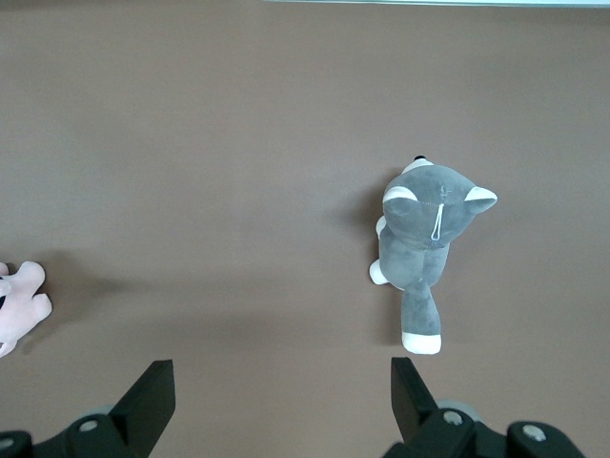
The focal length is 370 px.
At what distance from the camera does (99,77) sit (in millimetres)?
595

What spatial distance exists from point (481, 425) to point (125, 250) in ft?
1.98

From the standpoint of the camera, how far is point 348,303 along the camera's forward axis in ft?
2.00

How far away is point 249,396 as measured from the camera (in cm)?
60.9

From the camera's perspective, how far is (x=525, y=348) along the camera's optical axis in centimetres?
61.8

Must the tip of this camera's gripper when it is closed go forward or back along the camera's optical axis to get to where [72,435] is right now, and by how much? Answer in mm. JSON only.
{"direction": "back", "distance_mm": 64}

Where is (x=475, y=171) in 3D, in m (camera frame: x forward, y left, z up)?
(0.612, -0.280, 0.099)

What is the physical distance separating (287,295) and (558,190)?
1.599 feet

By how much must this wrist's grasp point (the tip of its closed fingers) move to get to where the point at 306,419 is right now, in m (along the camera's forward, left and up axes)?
(0.448, -0.009, -0.255)

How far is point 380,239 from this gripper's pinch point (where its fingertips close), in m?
0.42

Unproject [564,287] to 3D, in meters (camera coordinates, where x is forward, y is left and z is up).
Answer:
(0.618, -0.436, -0.097)

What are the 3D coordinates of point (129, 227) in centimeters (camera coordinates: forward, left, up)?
(59.9, 29.1, 0.5)

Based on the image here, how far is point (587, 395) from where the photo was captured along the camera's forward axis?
2.040 feet

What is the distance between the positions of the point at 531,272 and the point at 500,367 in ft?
0.56

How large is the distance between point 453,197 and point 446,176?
0.097 ft

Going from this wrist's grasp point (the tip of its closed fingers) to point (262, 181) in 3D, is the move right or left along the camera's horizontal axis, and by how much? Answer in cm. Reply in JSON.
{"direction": "left", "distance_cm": 6.2}

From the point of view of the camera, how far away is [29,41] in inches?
23.27

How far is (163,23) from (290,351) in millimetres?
576

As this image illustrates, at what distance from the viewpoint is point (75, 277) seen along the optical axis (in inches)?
23.54

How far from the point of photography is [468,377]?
0.62 m

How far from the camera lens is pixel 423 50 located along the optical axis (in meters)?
0.61

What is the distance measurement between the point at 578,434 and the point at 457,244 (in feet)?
1.26
